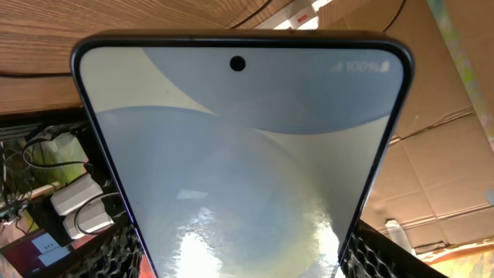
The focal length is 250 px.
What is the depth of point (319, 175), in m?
0.070
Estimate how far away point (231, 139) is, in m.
0.064
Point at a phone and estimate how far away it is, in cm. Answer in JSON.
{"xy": [244, 116], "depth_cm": 6.0}
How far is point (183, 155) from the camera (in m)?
0.067
